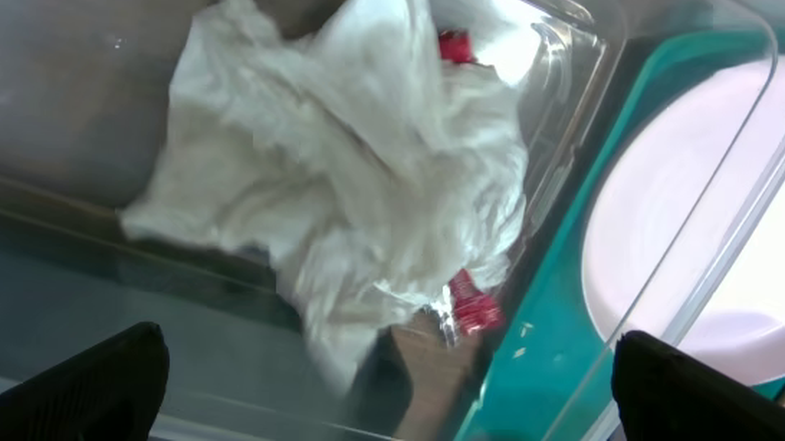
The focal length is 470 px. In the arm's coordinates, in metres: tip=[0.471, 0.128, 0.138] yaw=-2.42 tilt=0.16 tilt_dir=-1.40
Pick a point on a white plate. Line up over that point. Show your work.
White plate: pixel (772, 325)
Going straight down, the gripper lands at: (370, 196)
Gap right in the picture ~ 0.233 m
Gap up in the picture ~ -0.096 m
Picture right, in the arm's axes = (cos(yaw), sin(yaw)) = (cos(-2.42), sin(-2.42)) = (-0.751, -0.661)
Picture up, in the arm's axes = (-sin(yaw), cos(yaw)) = (0.661, -0.751)
Move = gap right * picture right + gap up * picture up = 0.233 * (-0.751, -0.661) + (-0.096) * (0.661, -0.751) = (-0.238, -0.082) m
Goal = tip + move = (0.471, 0.128) + (-0.238, -0.082) = (0.233, 0.046) m
Distance to move = sqrt((-0.238)**2 + (-0.082)**2) = 0.252 m
Lined up already (within 0.02 m)? 0.252 >= 0.02, so no
